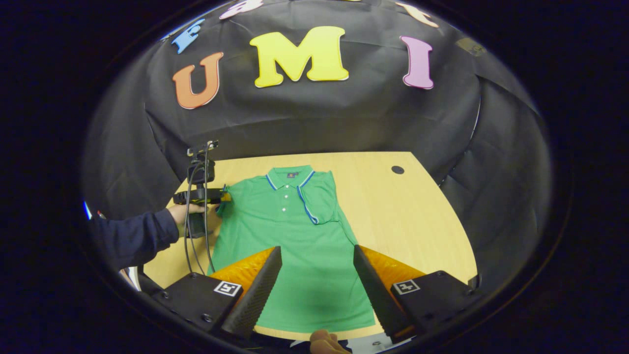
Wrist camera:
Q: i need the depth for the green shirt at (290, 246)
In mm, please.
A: About 356 millimetres from the camera.
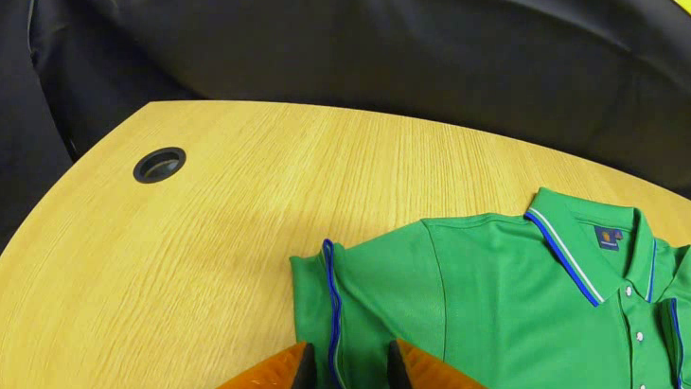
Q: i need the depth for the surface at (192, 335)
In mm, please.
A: About 132 millimetres from the camera.
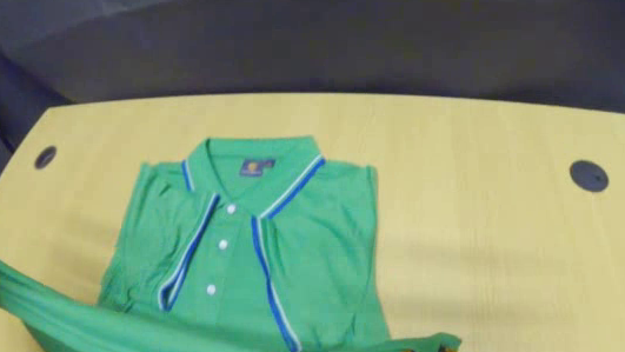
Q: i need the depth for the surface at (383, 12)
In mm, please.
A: About 430 millimetres from the camera.
